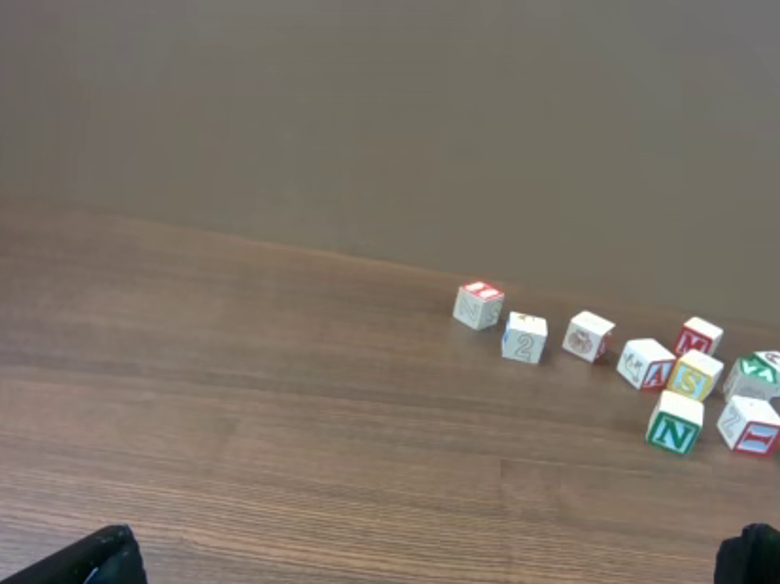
1. Distance from the jaw tips to the pale cube at (648,360) along the approach axis?
Around 366 millimeters
2. Whether the pale cube at (648,360) is to the gripper's right.
Yep
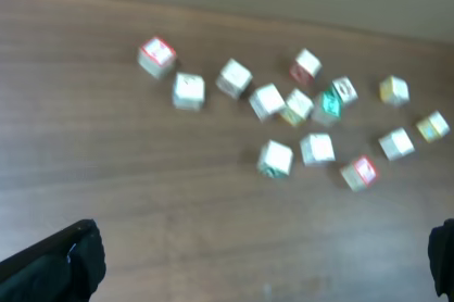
3. Distance from the jaw tips to the cube at (234,79) along the approach axis?
Around 354 millimeters
4. Whether the cube at (234,79) is to the gripper's right.
Nope
